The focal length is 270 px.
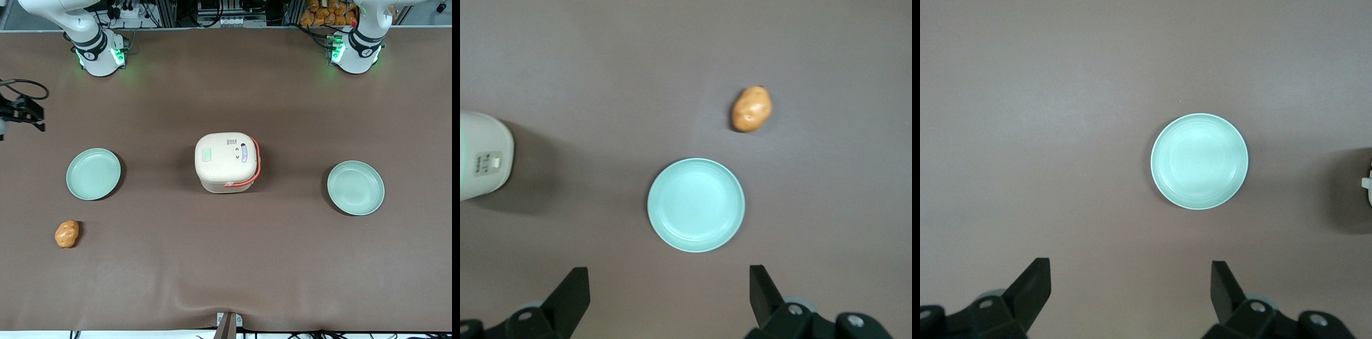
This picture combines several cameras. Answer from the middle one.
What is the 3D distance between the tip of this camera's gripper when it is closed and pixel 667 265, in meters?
0.471

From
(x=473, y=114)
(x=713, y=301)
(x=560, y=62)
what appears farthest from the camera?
(x=713, y=301)

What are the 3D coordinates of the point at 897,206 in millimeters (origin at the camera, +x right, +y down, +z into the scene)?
(455, 80, 588)

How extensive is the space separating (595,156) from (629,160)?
0.235 ft

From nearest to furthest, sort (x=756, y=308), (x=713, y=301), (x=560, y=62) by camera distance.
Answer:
(x=756, y=308) < (x=560, y=62) < (x=713, y=301)

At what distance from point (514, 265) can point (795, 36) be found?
2.529ft

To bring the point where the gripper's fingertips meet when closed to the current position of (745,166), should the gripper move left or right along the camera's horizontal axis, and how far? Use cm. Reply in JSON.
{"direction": "right", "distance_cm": 12.7}

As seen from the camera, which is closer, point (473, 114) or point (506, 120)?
point (473, 114)

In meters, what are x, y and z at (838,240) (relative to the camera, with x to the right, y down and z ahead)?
(0.328, 0.155, 0.595)

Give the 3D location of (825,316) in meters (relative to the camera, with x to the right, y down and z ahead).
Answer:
(0.310, 0.333, 0.613)

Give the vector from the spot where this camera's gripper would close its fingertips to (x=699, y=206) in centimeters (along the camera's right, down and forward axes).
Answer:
(3.2, 2.4, 42.0)

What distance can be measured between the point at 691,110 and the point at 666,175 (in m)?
0.145

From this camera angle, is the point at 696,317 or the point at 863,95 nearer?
the point at 863,95

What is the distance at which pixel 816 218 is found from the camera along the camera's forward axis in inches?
23.18

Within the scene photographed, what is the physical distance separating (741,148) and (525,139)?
451 millimetres

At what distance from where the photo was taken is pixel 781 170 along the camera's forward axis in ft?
1.892

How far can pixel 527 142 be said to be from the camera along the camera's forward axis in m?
0.565

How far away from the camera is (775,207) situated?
1.919ft

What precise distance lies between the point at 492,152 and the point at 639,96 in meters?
0.288

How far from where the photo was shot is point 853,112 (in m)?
0.565

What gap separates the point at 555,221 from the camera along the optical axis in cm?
58.4

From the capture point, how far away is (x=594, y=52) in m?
0.547

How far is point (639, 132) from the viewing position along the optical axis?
0.566m

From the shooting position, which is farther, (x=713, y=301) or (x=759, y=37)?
(x=713, y=301)

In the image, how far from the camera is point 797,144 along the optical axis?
0.571 meters

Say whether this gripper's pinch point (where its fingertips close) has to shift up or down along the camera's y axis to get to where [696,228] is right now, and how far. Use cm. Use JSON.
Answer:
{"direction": "down", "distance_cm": 7.1}

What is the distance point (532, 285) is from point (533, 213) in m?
0.164
